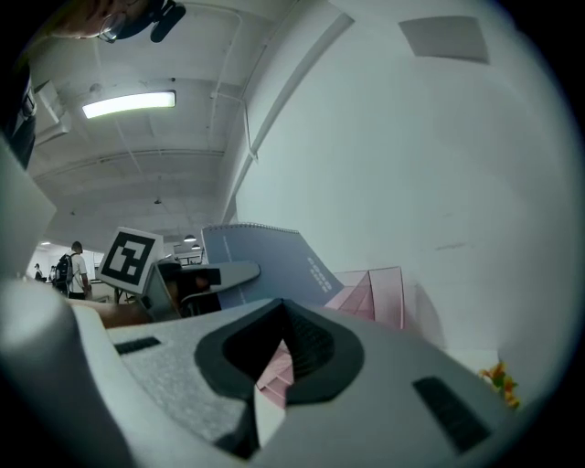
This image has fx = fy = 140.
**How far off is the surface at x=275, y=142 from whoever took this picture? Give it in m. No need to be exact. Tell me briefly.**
The surface at x=275, y=142 has a depth from the camera of 0.88 m.

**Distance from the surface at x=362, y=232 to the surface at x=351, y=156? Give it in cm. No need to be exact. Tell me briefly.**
The 3D distance between the surface at x=351, y=156 and the surface at x=362, y=232 comes to 28 cm.

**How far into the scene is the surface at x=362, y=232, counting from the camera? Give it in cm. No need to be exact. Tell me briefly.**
The camera is separated from the surface at x=362, y=232 by 44 cm.

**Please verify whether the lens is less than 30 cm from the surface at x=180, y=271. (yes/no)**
Yes

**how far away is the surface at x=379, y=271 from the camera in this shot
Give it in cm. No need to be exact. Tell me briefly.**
From the lens, the surface at x=379, y=271 is about 34 cm away.

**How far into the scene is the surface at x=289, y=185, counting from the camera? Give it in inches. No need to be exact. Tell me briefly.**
The surface at x=289, y=185 lies at roughly 31 in from the camera.

